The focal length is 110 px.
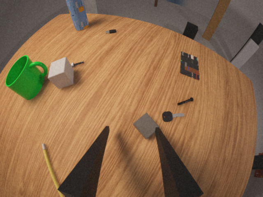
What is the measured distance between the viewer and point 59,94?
20.4 centimetres

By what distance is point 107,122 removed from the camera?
0.185 m

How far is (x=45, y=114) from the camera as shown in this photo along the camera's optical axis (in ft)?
0.605

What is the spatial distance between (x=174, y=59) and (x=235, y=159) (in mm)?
302

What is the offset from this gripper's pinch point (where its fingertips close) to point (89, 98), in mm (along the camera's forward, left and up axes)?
(43, 82, 46)

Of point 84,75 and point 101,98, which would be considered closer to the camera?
point 101,98

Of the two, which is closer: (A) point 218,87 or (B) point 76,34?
(A) point 218,87

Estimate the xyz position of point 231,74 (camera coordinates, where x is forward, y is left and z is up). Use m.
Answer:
(0.248, -0.331, 0.081)

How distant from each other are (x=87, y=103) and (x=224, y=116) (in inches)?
12.07

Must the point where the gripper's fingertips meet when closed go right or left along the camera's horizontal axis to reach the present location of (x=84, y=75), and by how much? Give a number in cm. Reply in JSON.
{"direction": "left", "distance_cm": 10.6}

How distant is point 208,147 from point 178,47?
10.52 inches

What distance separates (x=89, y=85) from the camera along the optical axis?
0.701 feet

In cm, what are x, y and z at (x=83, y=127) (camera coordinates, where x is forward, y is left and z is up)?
(17.9, 8.7, -5.2)

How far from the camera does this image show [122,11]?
2.040 metres

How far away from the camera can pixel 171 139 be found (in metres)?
0.174

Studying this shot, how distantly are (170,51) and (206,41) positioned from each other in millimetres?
2297

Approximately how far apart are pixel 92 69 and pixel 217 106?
1.005 ft

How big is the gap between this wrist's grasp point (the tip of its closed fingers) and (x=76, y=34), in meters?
0.357

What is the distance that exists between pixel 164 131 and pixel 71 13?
0.415 meters

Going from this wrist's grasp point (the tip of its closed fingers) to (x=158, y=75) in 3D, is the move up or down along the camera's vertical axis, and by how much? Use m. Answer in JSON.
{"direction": "up", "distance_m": 0.095}

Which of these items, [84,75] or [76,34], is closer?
[84,75]

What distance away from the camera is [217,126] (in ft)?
0.596

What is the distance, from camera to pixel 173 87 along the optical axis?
217mm

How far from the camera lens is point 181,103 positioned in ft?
0.645

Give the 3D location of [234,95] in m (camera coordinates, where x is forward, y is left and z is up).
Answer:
(0.215, -0.295, 0.008)
